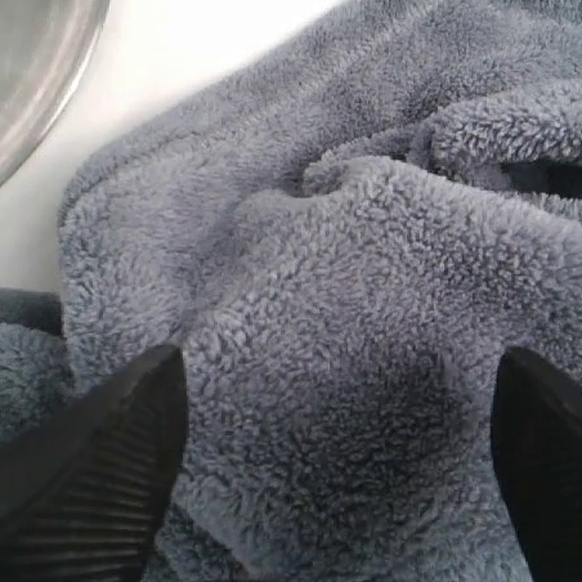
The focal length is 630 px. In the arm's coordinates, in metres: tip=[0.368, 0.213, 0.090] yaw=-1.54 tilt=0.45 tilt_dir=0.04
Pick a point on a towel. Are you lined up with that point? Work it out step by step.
Towel: pixel (489, 160)
Going straight down, the gripper lands at: (338, 412)
Offset right in the image ≈ 0.042 m
Offset up in the image ≈ 0.064 m
Image right, in the arm's axes = (cos(yaw), sin(yaw)) = (cos(-1.54), sin(-1.54)) = (0.031, -1.000)
Image up, in the arm's axes = (-sin(yaw), cos(yaw)) = (1.000, 0.031)
Move = offset right × image right + offset up × image up = 0.042 × (0.031, -1.000) + 0.064 × (1.000, 0.031) = (0.065, -0.040) m
Goal = tip + move = (0.368, 0.213) + (0.065, -0.040) = (0.433, 0.173) m
Distance to move = √(0.065² + (-0.040)²) = 0.076 m
Lined up (within 0.02 m)? 0.076 ≥ 0.02, so no
